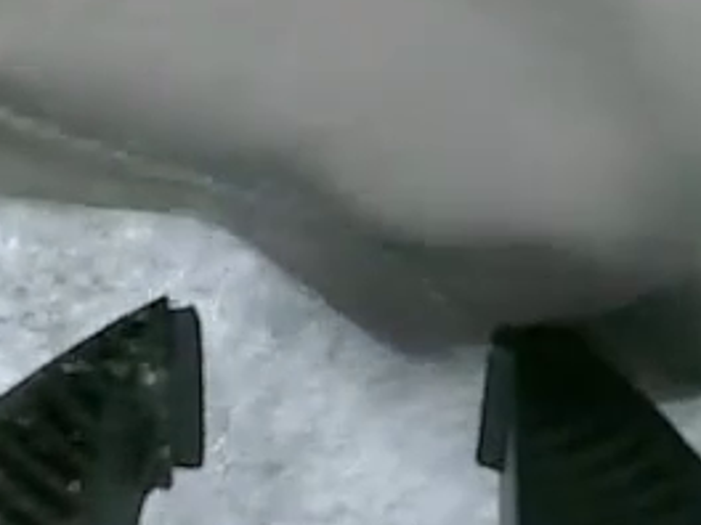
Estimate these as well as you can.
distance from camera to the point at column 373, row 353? Close to 14.2 cm.
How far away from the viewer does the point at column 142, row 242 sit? 13.5 cm.
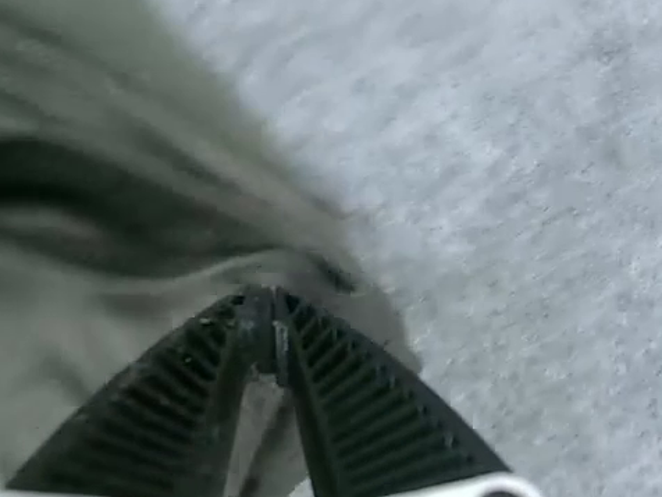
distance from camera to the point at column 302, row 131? Close to 17.2 cm.
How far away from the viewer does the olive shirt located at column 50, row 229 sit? 15.8 cm.
